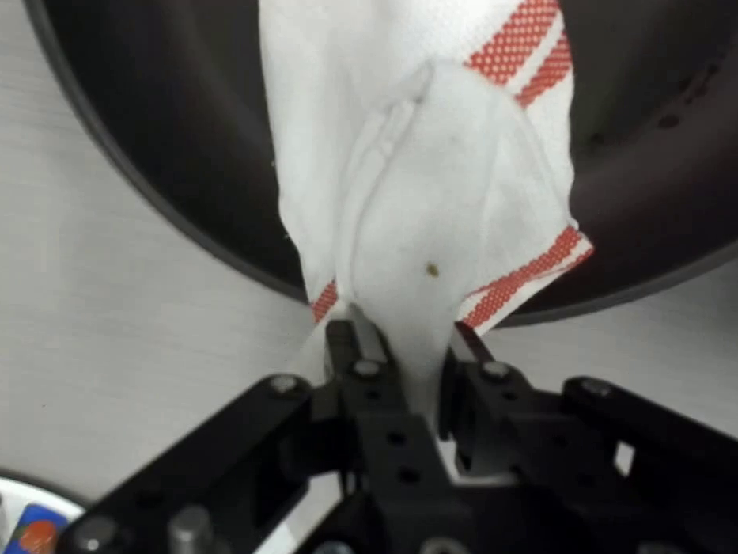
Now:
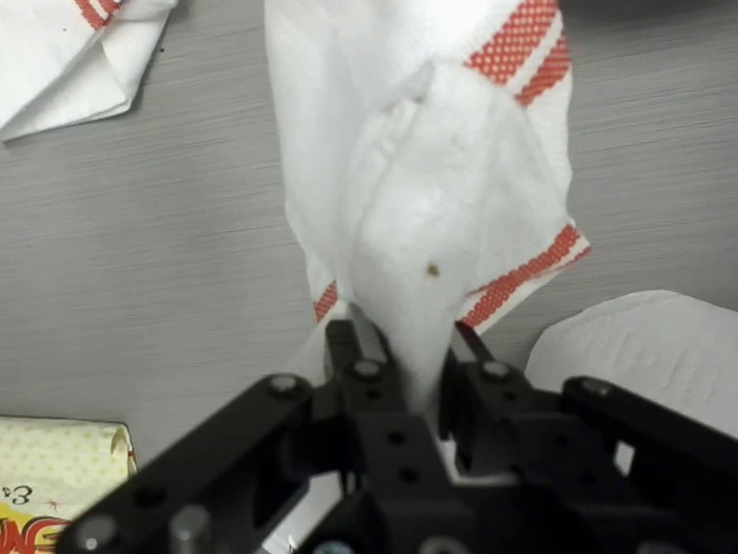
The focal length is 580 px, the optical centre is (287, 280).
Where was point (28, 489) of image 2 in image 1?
out of view
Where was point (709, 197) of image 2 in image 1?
hidden
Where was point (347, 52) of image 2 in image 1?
moved
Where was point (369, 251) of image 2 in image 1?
moved
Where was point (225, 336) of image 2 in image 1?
out of view
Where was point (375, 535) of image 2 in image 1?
on the gripper
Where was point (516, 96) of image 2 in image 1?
moved
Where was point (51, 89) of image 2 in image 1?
out of view
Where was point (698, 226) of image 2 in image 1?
hidden
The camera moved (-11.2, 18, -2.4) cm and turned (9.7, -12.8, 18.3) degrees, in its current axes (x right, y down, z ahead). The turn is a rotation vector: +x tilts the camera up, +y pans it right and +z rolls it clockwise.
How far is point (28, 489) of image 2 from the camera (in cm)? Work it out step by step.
Same point in image 1: out of view, so can't triangulate
Estimated depth ≈ 55.4 cm
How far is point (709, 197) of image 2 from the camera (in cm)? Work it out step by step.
Same point in image 1: hidden, so can't triangulate
Estimated depth ≈ 37.4 cm
